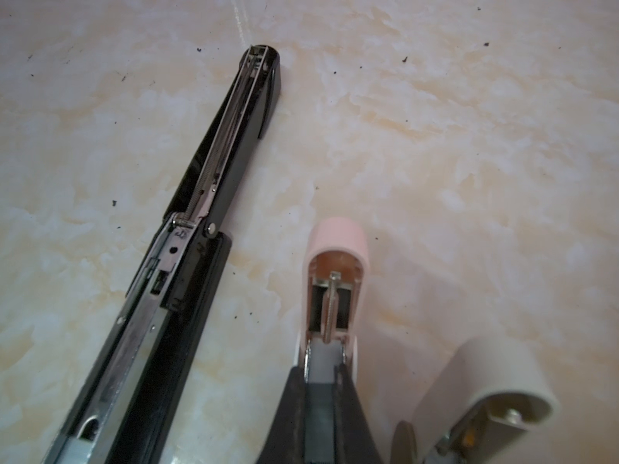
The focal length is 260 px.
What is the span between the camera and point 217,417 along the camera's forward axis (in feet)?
0.407

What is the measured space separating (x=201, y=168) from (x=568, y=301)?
21.9 centimetres

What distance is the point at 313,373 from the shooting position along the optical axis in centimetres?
9.6

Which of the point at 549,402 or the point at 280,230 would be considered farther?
the point at 280,230

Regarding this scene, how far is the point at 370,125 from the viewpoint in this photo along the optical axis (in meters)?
0.198

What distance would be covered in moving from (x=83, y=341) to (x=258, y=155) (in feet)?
0.465

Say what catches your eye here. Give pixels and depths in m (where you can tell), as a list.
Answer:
- white stapler (489, 393): 0.066 m
- long black stapler (188, 248): 0.131 m
- small pink stapler (335, 258)

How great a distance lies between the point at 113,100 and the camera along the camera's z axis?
0.214m

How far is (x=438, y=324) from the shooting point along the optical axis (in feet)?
0.452

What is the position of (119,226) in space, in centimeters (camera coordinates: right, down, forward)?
(-11.9, -0.3, 16.7)

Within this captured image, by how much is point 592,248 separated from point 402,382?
0.468 ft

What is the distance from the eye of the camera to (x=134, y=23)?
0.849 ft

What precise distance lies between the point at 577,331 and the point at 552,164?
0.357 feet

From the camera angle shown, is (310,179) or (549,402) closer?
(549,402)

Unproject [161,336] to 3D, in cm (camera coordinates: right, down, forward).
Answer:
(-6.8, 4.5, 12.1)

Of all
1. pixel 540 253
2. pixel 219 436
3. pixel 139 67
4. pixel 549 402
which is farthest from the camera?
pixel 139 67

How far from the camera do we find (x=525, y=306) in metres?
0.140

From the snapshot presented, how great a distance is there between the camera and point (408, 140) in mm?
191
